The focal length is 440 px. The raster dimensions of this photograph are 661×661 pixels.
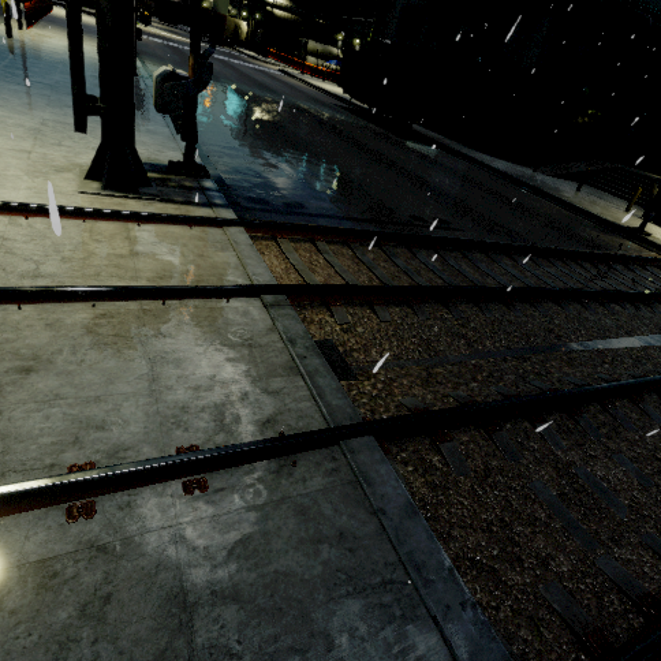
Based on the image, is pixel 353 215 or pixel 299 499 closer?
pixel 299 499

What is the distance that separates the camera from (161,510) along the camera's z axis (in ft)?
9.23

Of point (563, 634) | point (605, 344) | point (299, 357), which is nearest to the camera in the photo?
point (563, 634)

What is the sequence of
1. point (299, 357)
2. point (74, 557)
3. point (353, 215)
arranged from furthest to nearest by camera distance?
point (353, 215)
point (299, 357)
point (74, 557)

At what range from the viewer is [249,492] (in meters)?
3.03

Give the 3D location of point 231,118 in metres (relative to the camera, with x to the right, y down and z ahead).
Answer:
(-3.58, -7.86, 16.56)

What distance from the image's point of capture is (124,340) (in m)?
4.11

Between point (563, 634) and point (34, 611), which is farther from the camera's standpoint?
point (563, 634)

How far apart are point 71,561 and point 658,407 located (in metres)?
6.41

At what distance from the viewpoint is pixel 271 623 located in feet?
7.80

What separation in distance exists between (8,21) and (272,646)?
23.3m

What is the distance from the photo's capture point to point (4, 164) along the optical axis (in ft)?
22.9

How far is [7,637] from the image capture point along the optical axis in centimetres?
216

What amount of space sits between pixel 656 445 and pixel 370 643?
420 centimetres

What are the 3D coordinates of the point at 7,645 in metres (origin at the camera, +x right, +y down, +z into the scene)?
(-1.45, 1.43, 2.14)

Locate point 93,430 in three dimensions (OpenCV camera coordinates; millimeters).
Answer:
(-1633, 699, 3220)

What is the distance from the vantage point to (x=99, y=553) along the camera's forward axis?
2534mm

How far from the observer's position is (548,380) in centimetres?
539

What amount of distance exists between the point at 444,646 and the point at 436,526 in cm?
86

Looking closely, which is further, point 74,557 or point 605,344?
point 605,344

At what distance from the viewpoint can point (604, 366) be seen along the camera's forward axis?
6129 mm

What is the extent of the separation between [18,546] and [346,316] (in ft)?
12.6

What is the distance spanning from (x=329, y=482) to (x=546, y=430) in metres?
2.55
